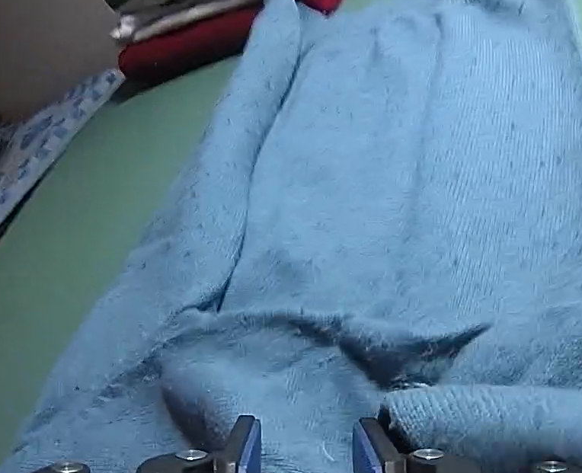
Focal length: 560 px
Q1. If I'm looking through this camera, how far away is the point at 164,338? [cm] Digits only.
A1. 25

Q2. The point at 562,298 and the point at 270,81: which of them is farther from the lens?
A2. point at 270,81

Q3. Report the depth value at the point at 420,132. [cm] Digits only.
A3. 29

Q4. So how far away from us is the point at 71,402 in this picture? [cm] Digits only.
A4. 27

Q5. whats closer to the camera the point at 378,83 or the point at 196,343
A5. point at 196,343

